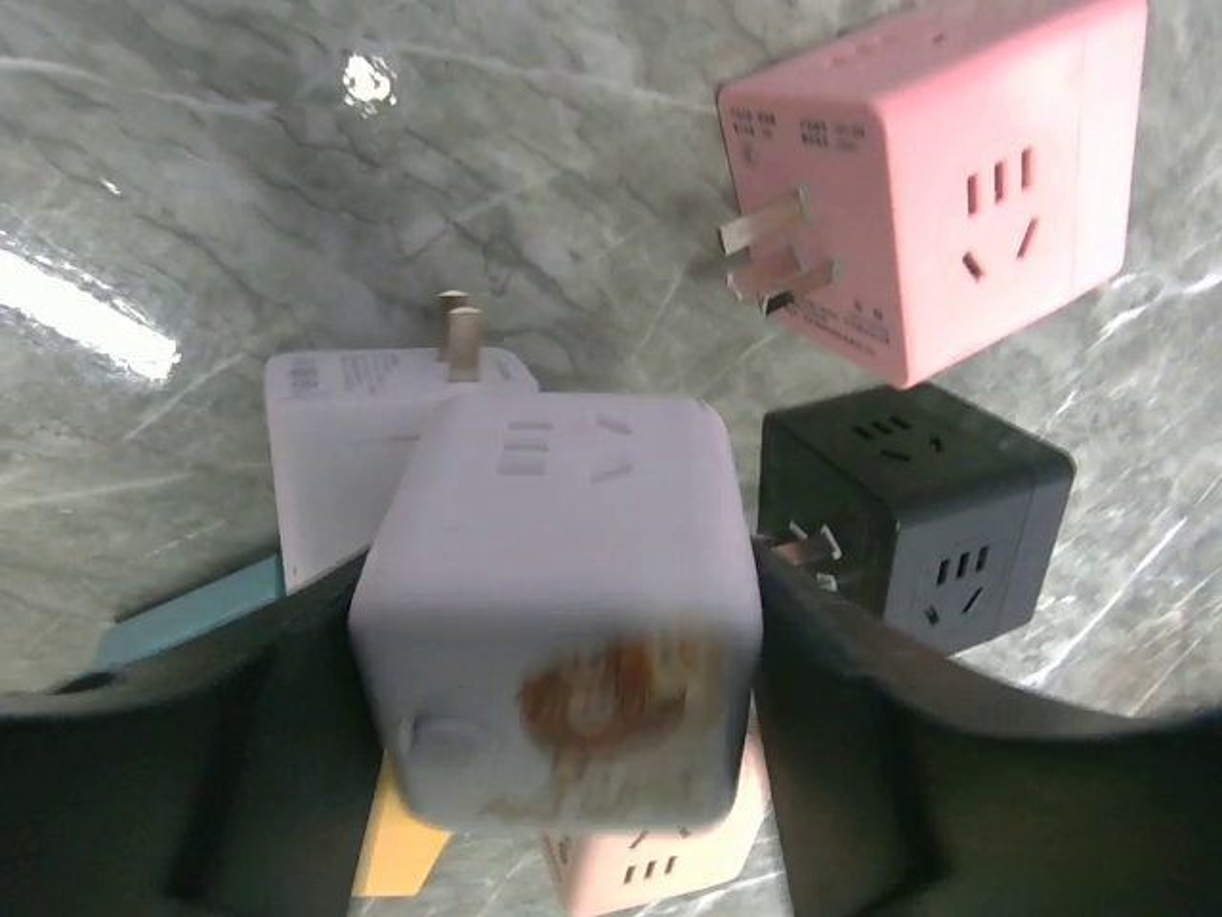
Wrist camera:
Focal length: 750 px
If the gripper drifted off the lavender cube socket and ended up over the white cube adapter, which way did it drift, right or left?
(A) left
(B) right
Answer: A
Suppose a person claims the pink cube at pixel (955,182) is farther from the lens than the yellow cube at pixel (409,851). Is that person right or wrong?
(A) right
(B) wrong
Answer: B
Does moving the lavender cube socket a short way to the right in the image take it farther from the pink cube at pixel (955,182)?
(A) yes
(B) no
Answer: B
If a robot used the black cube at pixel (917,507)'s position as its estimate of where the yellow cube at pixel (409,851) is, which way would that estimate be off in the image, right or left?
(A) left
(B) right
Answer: B
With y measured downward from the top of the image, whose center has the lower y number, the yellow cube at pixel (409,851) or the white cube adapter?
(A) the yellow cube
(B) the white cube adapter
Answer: B
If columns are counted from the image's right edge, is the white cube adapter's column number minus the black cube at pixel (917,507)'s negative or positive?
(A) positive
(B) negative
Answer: A
